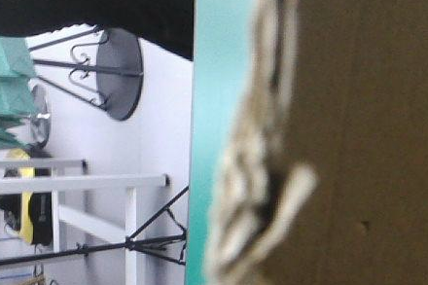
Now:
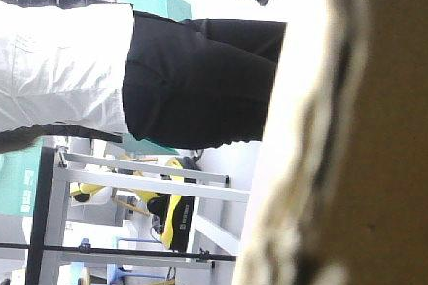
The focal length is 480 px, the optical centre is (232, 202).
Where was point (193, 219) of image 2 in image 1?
[54, 209]
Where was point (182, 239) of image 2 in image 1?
[45, 233]
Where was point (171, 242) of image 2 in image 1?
[32, 237]
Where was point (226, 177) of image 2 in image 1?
[83, 161]
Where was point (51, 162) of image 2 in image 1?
out of view
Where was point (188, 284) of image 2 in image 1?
[60, 276]
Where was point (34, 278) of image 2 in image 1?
out of view
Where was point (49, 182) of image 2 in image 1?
out of view
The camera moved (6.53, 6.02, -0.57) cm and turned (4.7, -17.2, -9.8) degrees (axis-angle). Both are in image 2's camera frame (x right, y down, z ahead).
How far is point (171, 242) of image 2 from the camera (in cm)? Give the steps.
Match in image 1: (32, 237)
Lens distortion: small
Corrected for the turn = (32, 237) rotated by (-4.7, 17.2, 9.8) degrees = (179, 252)
Parallax in y = 252 − 242 = 10 px
Pixels from centre = 252 − 202 = 50 px
Depth = (focal length × move down − pixels from centre × move ahead) / parallax = (480 × 6.02 − 50 × (-0.57)) / 10 = (2889.6 − (-28.5)) / 10 = 2918.1 / 10 = 291.8 cm
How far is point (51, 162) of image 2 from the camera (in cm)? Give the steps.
Match in image 1: out of view, so can't triangulate
Depth by eye ≈ 149.9 cm
